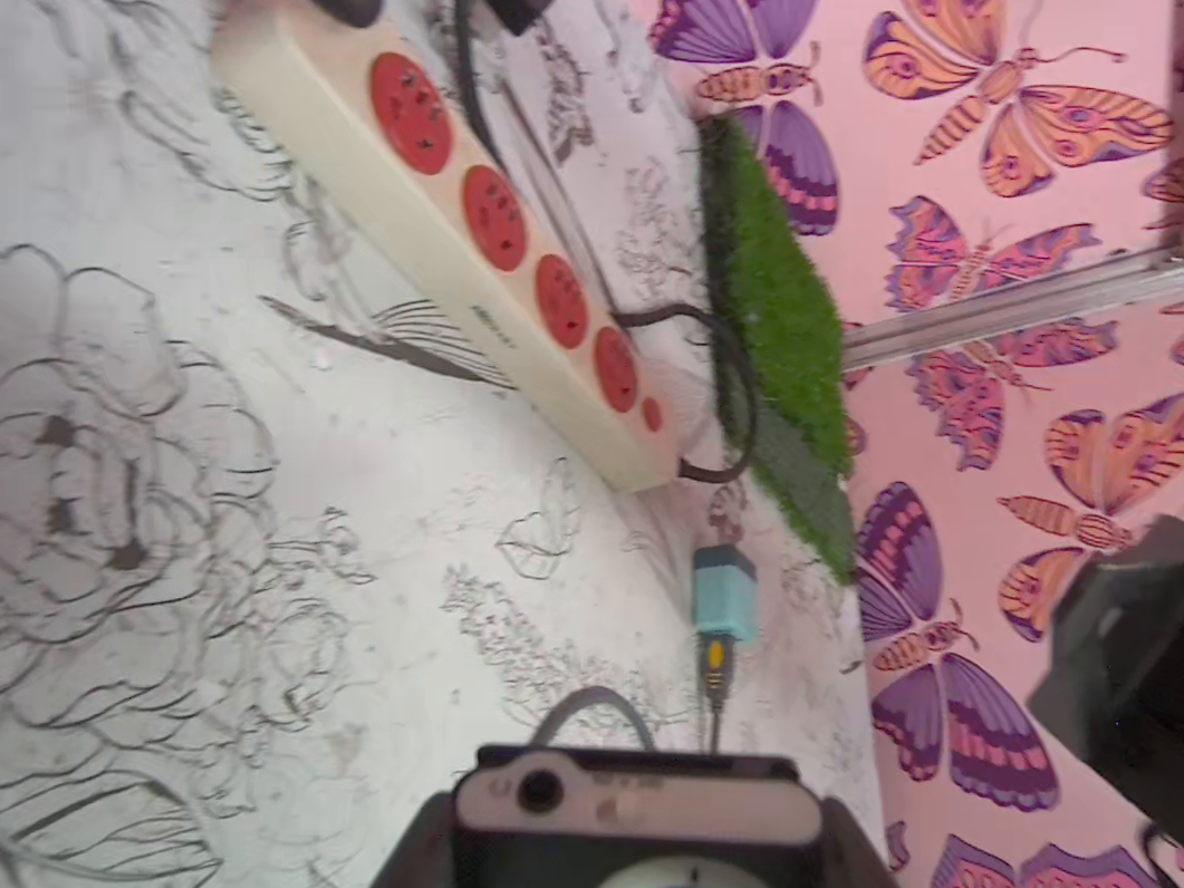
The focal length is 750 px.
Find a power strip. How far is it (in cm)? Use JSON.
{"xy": [335, 86], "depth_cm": 21.6}
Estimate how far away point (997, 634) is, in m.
0.765
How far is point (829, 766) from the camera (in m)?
0.603
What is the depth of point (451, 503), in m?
0.267
